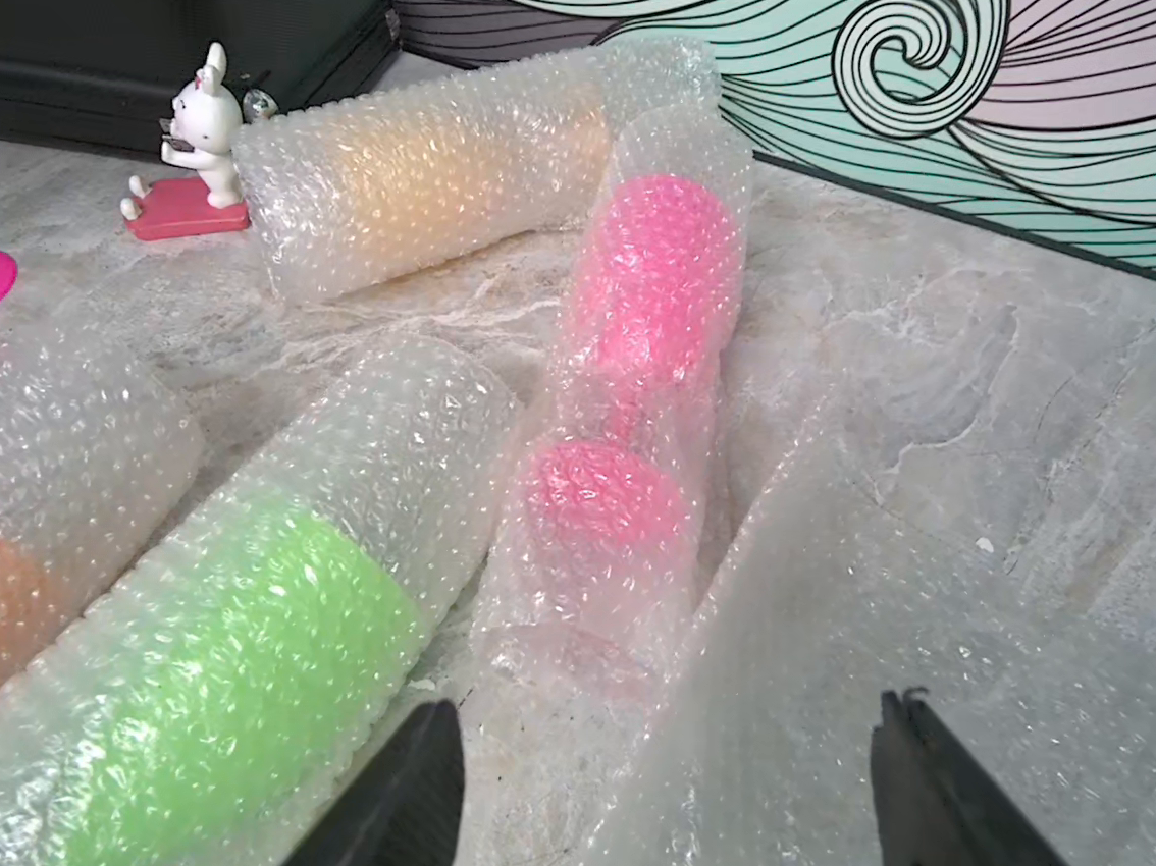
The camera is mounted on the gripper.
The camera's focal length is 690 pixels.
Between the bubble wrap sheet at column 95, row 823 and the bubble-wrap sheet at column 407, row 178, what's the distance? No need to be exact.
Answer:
Around 30 cm.
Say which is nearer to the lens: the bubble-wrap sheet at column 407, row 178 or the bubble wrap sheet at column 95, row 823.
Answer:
The bubble wrap sheet sits closer.
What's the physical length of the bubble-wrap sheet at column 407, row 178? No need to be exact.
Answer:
Looks like 31 cm.
